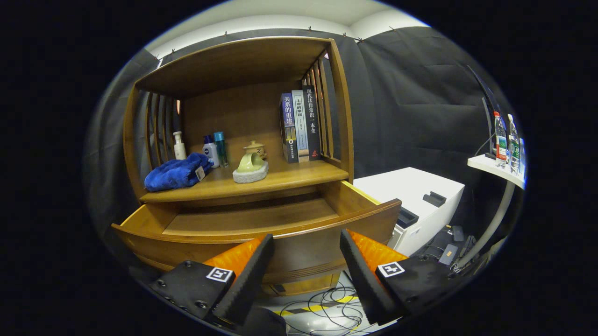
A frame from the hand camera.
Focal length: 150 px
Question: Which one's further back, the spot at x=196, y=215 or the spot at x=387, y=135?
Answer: It's the spot at x=387, y=135.

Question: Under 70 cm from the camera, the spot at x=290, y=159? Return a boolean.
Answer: true

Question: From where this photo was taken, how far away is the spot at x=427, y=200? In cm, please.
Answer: Around 37.6 cm.

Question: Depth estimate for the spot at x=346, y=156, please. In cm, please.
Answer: The depth is 31.7 cm.

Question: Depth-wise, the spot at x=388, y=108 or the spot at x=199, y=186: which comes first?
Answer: Pretty sure it's the spot at x=199, y=186.

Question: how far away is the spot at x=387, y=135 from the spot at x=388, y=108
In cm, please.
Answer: 26.4 cm

